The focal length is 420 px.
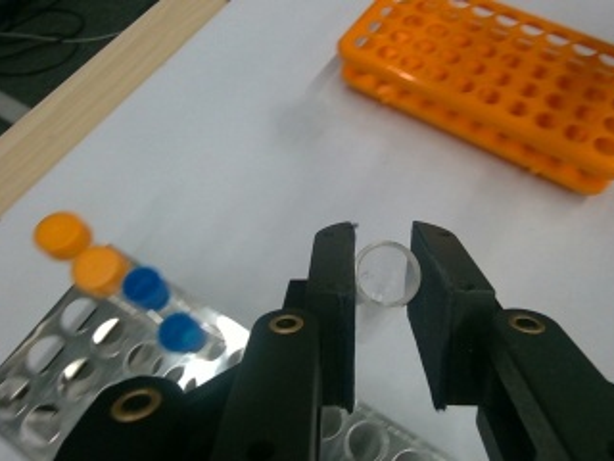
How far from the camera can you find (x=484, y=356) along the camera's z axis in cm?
7.3

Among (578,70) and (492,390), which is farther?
(578,70)

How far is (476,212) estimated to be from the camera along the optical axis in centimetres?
31.7

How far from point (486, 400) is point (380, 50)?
0.32 meters

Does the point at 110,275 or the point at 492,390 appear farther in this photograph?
the point at 110,275

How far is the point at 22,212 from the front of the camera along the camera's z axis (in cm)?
35.8

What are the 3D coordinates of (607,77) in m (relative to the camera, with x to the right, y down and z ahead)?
(0.237, -0.121, 0.306)

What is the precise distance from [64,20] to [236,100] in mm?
1464

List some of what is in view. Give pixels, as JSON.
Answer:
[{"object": "clear tube", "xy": [388, 275]}]

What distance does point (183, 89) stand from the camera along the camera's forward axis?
40.2 centimetres

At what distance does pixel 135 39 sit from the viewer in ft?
1.55

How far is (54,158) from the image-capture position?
40.9cm

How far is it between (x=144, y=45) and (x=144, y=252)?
0.858 feet

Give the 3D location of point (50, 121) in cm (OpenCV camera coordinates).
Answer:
(-24.9, -10.6, 42.9)

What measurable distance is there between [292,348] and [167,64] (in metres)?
0.42

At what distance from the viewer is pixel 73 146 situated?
1.354 ft

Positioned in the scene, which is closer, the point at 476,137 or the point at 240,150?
the point at 476,137

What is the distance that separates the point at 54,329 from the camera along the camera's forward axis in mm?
233
